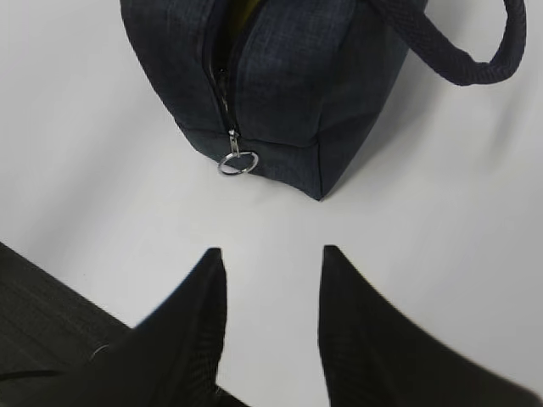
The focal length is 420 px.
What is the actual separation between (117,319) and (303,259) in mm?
159

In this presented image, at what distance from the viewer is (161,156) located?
380mm

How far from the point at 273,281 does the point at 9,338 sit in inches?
37.01

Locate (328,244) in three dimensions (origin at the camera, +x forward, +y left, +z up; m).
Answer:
(0.329, -0.044, -0.045)

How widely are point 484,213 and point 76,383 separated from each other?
32.2 centimetres

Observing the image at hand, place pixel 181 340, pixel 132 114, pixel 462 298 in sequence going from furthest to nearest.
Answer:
pixel 132 114 > pixel 462 298 > pixel 181 340

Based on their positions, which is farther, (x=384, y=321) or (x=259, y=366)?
(x=259, y=366)

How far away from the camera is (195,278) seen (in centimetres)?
9.9

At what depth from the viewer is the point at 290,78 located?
0.201 metres

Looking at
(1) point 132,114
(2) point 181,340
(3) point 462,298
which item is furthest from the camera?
(1) point 132,114

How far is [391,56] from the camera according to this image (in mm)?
238

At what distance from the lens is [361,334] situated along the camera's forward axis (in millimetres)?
76

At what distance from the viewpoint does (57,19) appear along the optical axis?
451mm

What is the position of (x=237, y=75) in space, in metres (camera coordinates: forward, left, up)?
(0.208, 0.018, 0.057)

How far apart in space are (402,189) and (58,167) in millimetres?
311

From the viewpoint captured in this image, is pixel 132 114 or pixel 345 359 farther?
pixel 132 114

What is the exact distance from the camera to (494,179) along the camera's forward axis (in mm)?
328

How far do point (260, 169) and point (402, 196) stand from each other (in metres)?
0.117

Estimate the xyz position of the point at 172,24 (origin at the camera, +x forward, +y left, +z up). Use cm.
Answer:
(19.8, 4.8, 7.8)

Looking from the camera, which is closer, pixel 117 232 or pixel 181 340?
pixel 181 340

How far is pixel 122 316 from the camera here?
1.111 ft

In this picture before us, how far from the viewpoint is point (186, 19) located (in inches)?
7.69

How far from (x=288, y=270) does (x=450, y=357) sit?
26.5cm
